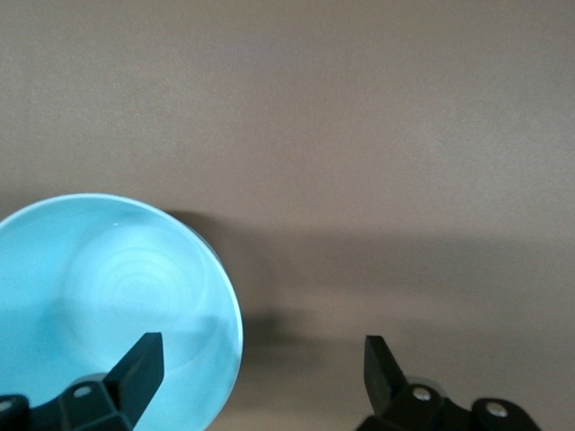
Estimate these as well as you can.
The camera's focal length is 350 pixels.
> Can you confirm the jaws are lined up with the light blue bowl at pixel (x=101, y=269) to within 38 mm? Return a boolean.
false
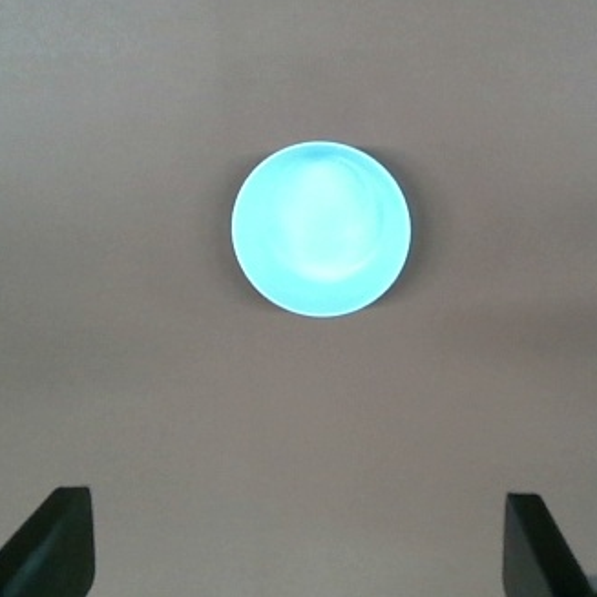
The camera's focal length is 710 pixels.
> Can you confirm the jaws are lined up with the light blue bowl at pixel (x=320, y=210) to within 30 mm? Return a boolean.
false
